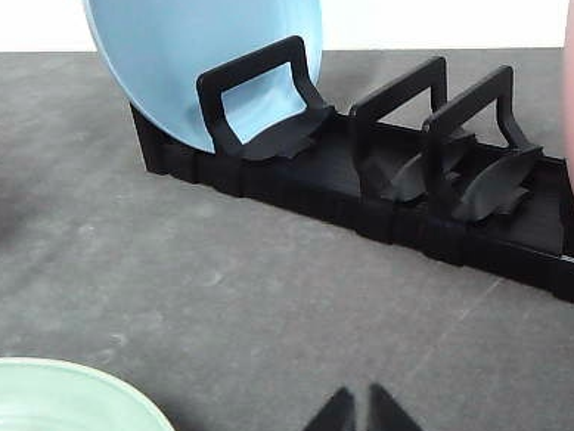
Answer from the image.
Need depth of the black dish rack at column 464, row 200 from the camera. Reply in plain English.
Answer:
The camera sees the black dish rack at column 464, row 200 at a depth of 36.3 centimeters.
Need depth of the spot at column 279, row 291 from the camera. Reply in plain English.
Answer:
The camera sees the spot at column 279, row 291 at a depth of 36.0 centimeters.
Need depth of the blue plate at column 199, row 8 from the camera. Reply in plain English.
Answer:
The camera sees the blue plate at column 199, row 8 at a depth of 48.4 centimeters.
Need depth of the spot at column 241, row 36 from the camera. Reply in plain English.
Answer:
The camera sees the spot at column 241, row 36 at a depth of 50.8 centimeters.
